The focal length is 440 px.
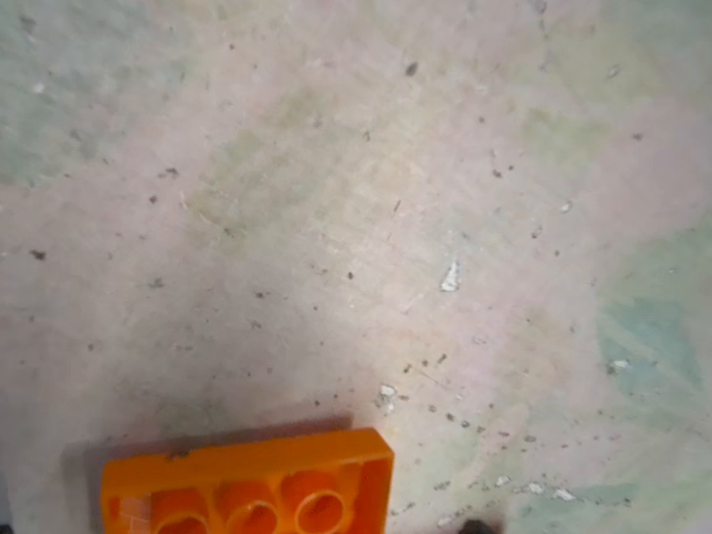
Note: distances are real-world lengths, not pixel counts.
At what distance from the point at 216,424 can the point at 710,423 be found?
16.2 cm

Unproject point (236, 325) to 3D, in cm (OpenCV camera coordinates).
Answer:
(-2.7, 1.2, 9.5)

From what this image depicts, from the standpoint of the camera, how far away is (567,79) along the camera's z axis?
0.115m

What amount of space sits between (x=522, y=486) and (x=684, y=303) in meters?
0.066

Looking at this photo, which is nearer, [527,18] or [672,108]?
[527,18]

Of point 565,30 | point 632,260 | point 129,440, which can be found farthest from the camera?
point 632,260

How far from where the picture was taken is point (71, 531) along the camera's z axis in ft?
0.294

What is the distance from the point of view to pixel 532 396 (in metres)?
0.140

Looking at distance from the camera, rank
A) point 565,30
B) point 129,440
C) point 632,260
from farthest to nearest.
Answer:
point 632,260, point 565,30, point 129,440

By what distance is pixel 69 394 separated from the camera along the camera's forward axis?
8.2 cm

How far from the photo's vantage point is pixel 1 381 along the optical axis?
75 millimetres

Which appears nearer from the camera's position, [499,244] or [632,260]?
[499,244]

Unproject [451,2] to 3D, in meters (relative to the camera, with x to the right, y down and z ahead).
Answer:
(0.017, -0.049, 0.097)

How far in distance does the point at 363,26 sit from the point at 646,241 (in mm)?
94

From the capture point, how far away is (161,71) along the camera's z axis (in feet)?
0.246

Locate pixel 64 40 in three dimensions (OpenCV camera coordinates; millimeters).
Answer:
(-49, -36, 67)

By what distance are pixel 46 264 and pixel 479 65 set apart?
0.096 metres

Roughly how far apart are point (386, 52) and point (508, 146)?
0.036m

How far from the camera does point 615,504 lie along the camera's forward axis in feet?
0.564

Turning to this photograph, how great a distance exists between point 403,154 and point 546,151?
0.118ft

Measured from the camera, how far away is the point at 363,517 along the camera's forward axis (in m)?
0.113

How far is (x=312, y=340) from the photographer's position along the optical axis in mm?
105

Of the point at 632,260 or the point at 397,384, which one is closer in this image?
the point at 397,384
